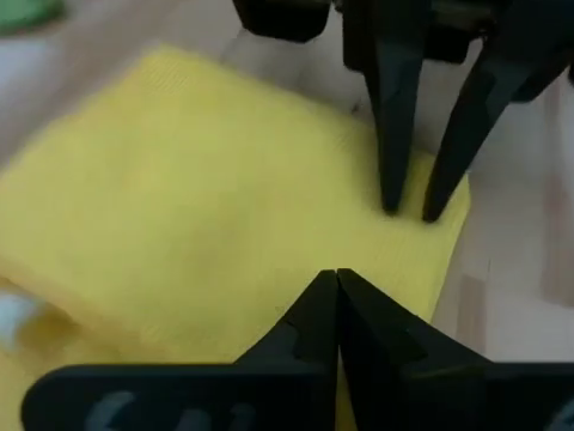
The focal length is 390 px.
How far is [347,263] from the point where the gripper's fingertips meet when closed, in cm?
2.0

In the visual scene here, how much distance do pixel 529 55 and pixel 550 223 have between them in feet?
0.226

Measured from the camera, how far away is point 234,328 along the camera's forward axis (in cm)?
11.2

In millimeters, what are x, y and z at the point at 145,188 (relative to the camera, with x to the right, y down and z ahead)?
(-48, -9, 134)

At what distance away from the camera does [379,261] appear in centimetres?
12.8

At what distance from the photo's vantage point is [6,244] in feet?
0.386

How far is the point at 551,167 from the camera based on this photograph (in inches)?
6.80

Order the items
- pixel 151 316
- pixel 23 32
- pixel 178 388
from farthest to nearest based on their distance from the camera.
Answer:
pixel 23 32
pixel 151 316
pixel 178 388

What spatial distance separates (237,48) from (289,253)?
13.5cm

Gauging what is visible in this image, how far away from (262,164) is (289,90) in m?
0.063

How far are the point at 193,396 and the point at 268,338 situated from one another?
3.2cm

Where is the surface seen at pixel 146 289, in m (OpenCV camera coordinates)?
(-0.041, 0.022, 0.115)

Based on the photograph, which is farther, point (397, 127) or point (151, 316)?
point (397, 127)

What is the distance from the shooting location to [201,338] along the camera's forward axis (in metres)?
0.109

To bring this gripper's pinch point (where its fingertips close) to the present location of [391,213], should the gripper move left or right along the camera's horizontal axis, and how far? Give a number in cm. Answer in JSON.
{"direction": "right", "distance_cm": 2.5}

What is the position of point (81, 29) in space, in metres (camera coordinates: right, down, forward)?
(-0.111, -0.101, 0.212)

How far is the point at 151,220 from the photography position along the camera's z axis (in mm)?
128

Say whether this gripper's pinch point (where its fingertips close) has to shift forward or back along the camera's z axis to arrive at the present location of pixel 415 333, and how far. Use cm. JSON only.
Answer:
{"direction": "back", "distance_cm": 4.3}

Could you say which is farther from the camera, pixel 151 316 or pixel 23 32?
pixel 23 32

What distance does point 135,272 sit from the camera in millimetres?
117

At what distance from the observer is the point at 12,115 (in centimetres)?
16.9

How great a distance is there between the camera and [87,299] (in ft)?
0.363

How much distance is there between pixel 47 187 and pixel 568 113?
0.242 metres

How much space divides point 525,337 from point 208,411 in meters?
0.124

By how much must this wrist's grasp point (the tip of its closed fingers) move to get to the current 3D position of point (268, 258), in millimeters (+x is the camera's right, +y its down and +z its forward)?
(-19, -6, 17)

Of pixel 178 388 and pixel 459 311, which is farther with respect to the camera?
pixel 459 311

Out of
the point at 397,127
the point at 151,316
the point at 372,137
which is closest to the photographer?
the point at 151,316
